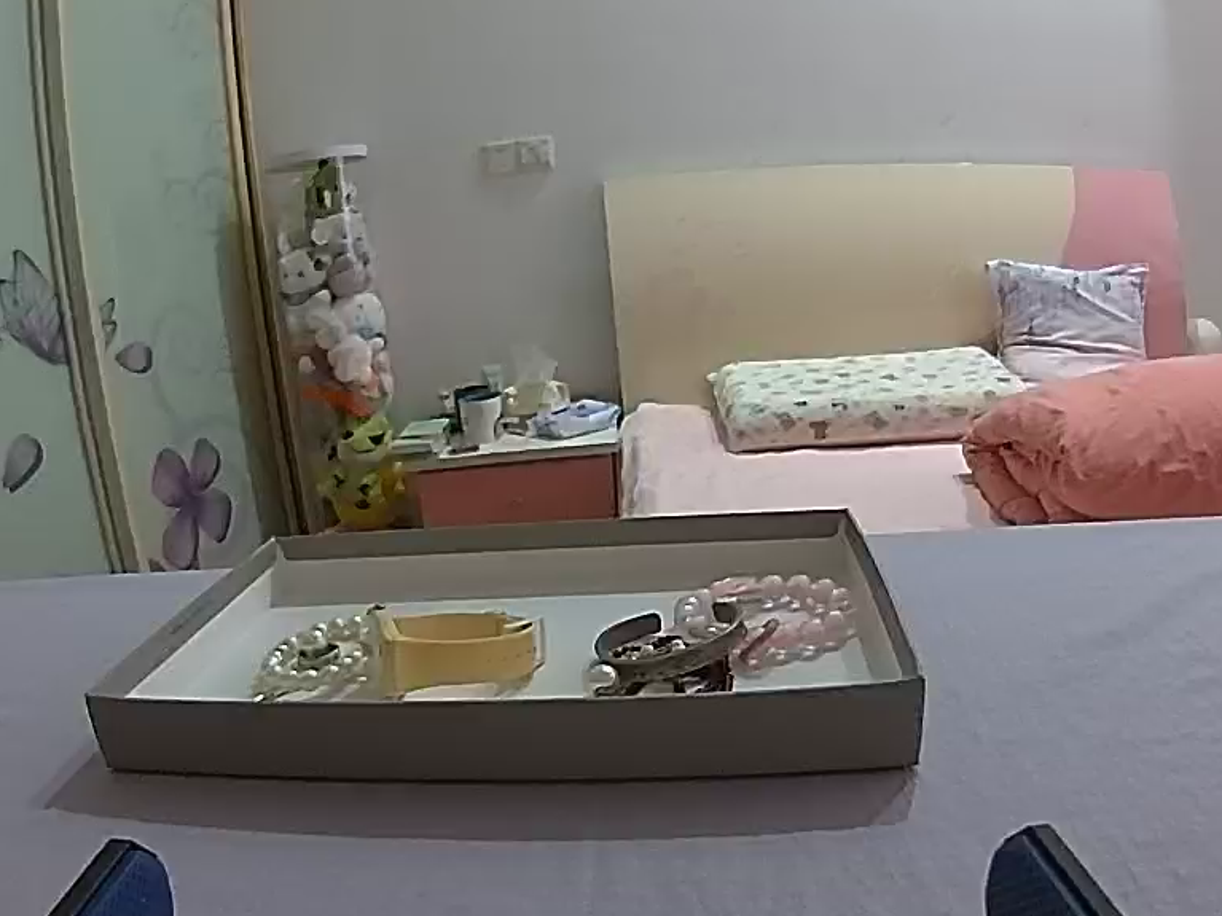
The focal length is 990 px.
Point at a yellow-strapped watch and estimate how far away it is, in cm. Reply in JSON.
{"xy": [461, 650], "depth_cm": 40.2}
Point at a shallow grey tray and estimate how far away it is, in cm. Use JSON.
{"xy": [505, 746], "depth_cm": 34.0}
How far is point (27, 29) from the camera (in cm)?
133.6
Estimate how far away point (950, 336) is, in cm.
223.0
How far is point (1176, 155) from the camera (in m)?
2.092
